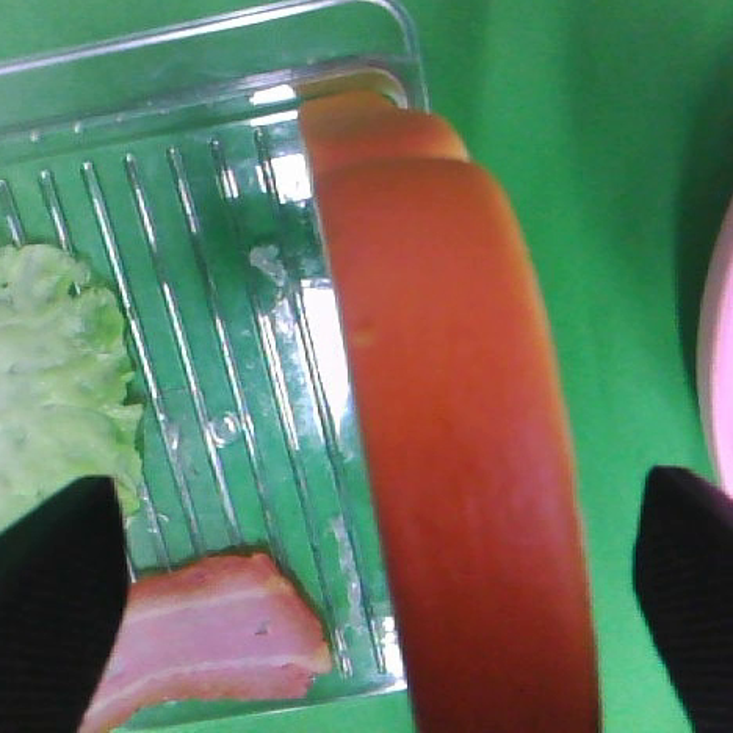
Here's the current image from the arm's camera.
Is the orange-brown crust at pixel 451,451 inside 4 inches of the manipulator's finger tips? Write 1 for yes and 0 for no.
1
